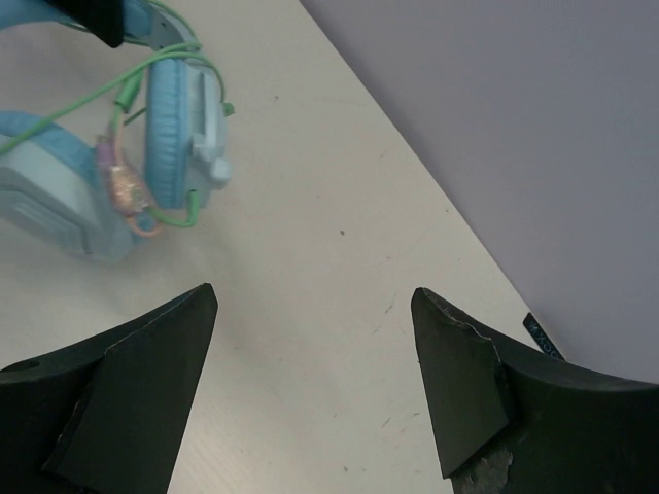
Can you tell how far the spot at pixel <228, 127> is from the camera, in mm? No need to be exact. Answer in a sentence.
Looking through the camera, the spot at pixel <228, 127> is about 493 mm away.

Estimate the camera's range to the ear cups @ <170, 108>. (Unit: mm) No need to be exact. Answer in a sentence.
In this image, the depth of the ear cups @ <170, 108> is roughly 257 mm.

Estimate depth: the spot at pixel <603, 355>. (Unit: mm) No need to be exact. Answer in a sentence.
The spot at pixel <603, 355> sits 605 mm from the camera.

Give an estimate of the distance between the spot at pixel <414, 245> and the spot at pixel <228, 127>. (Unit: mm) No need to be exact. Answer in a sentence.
The direct distance between the spot at pixel <414, 245> and the spot at pixel <228, 127> works out to 293 mm.

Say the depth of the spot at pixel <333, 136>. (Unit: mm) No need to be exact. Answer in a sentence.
From the viewpoint of this photo, the spot at pixel <333, 136> is 571 mm away.

